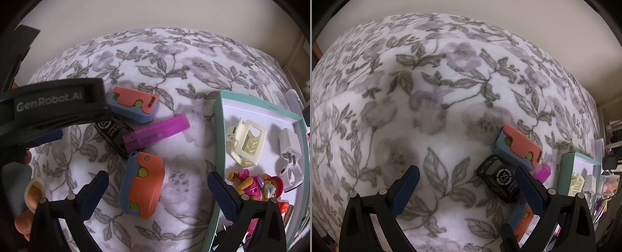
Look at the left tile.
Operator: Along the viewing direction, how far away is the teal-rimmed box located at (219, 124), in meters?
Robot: approximately 0.128 meters
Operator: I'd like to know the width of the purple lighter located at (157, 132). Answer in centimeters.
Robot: approximately 2.0 centimeters
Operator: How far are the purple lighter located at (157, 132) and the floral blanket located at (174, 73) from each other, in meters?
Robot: approximately 0.116 meters
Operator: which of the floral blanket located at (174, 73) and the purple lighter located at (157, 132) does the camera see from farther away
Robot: the floral blanket
